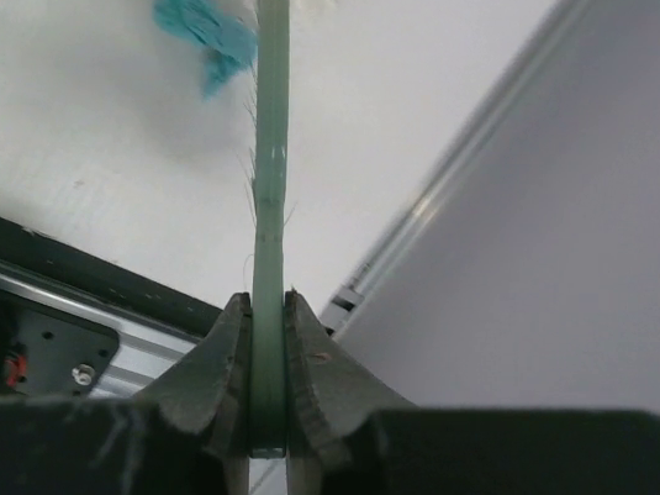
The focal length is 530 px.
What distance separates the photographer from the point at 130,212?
32.6 centimetres

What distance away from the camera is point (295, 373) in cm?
8.9

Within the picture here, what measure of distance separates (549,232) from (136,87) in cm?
28.8

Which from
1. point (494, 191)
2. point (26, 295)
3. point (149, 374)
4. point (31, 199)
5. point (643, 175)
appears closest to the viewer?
point (31, 199)

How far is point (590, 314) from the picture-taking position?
1.148 ft

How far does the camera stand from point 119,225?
0.327 metres

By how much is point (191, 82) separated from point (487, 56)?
0.206 m

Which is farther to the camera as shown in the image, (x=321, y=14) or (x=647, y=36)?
(x=647, y=36)

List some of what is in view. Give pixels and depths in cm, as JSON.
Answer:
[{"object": "light teal scrap", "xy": [200, 17], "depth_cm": 27.5}]

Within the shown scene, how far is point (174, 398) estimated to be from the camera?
73 mm

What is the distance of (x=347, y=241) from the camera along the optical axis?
1.332 ft

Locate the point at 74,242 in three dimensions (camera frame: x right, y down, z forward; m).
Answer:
(-0.162, -0.003, 0.321)

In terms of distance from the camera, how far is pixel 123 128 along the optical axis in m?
0.301

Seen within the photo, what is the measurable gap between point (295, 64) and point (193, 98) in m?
0.066

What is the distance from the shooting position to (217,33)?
278 millimetres

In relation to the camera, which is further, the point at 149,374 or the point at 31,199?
the point at 149,374

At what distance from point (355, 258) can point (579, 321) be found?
0.510 ft

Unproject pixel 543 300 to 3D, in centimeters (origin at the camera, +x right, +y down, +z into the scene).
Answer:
(14.1, 3.5, 37.3)
